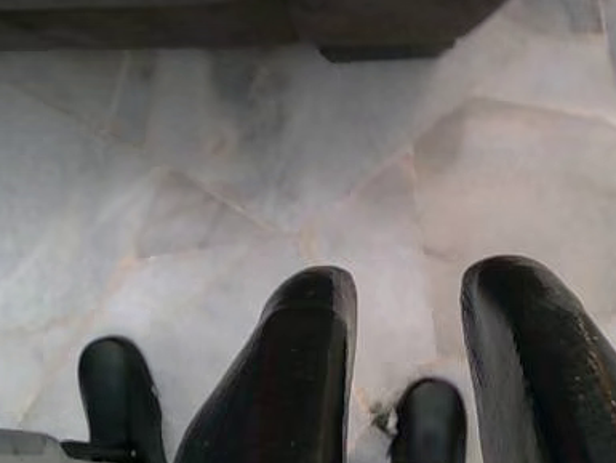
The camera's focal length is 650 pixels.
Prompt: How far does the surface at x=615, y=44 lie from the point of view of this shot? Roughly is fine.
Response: approx. 679 millimetres

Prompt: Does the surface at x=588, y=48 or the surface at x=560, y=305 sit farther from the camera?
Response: the surface at x=588, y=48

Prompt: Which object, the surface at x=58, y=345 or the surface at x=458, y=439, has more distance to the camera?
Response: the surface at x=58, y=345

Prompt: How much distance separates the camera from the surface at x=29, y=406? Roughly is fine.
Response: approx. 680 millimetres

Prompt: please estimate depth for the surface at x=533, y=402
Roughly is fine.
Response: approx. 64 millimetres

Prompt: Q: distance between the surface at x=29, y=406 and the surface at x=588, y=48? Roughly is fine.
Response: approx. 698 millimetres

